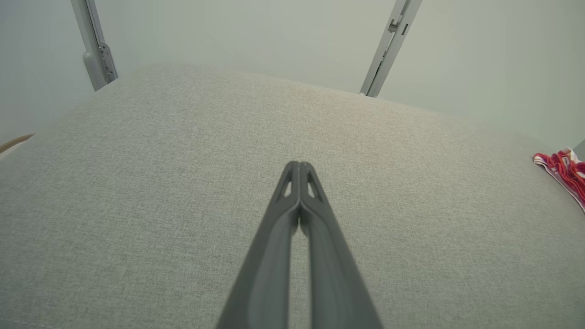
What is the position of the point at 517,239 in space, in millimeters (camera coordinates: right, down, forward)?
(289, 106, 268)

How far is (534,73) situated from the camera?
77.0 centimetres

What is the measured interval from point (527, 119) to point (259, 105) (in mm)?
1168

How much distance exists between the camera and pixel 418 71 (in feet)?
2.660

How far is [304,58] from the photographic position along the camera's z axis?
80.6 centimetres

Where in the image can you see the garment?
(564, 171)

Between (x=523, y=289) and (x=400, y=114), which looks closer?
(x=523, y=289)

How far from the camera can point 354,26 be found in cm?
73.3

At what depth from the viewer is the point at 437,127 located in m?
0.449

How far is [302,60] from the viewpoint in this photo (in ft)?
2.660

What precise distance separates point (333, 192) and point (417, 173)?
0.465ft

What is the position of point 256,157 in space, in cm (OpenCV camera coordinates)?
(-4.5, 0.1, 28.4)

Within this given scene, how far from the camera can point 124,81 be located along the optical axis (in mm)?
392

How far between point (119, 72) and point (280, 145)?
92.9cm

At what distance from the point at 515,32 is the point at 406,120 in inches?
26.44

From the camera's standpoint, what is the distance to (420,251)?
0.235 meters

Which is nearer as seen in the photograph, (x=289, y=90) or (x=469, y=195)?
(x=469, y=195)

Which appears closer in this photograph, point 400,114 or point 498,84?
point 400,114
